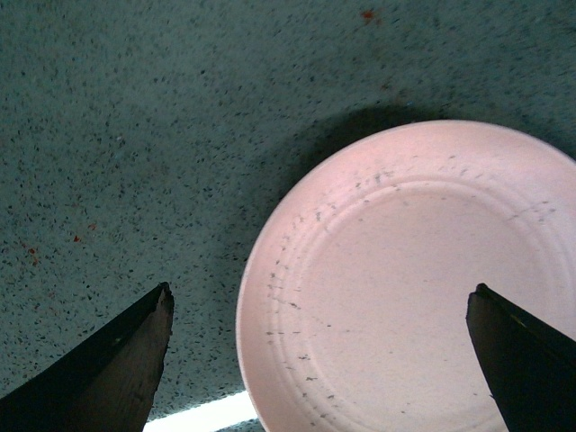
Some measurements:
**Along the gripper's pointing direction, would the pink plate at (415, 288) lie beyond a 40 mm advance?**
yes

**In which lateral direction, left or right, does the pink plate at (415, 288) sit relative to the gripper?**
right

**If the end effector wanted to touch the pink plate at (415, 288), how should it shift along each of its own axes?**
right 69 mm, down 75 mm and forward 91 mm

